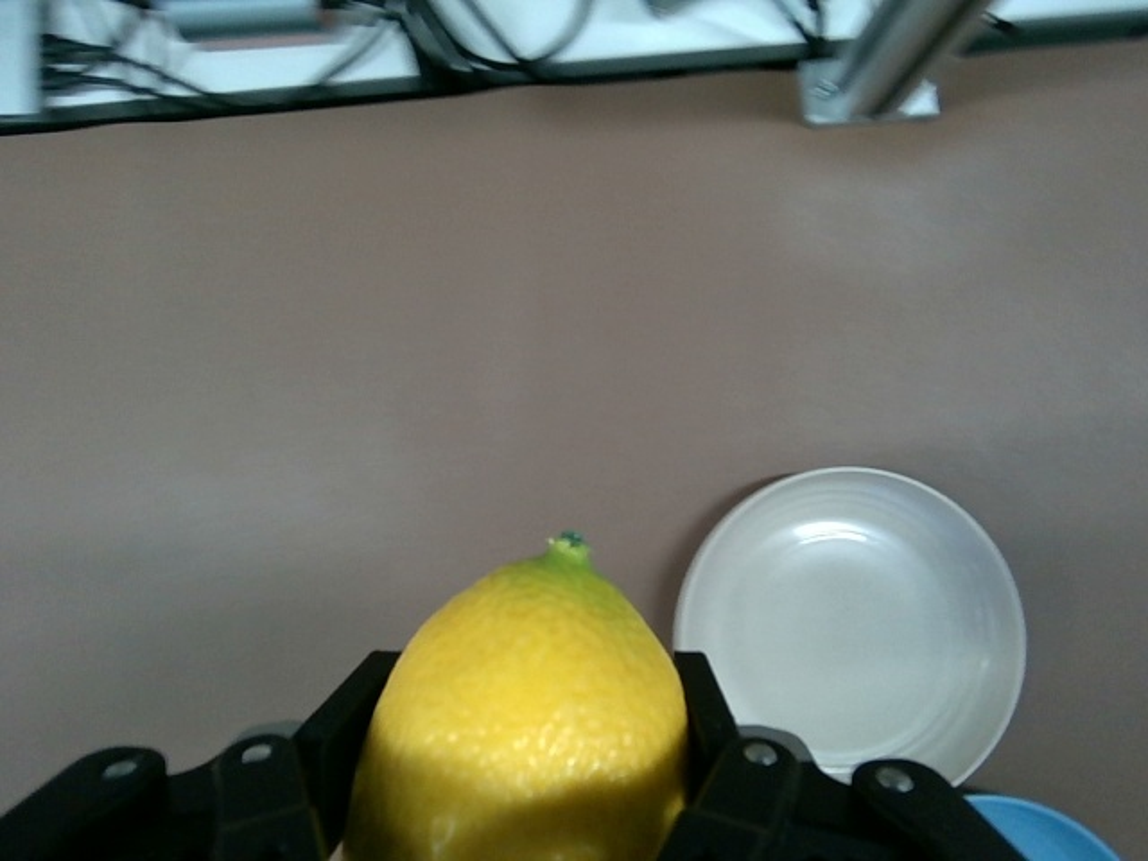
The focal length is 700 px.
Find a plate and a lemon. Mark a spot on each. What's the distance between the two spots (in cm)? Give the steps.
Plate: pixel (851, 605), depth ≈ 41.0 cm
Lemon: pixel (528, 730), depth ≈ 11.4 cm
Offset across the image ≈ 17.7 cm
Depth offset = 41.0 − 11.4 = 29.6 cm
Straight-line distance = √(offset across the image² + depth offset²) = √(17.7² + 29.6²) = 34.5 cm
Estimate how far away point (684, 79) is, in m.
0.437
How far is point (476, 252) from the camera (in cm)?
43.1
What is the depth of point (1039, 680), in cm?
41.3
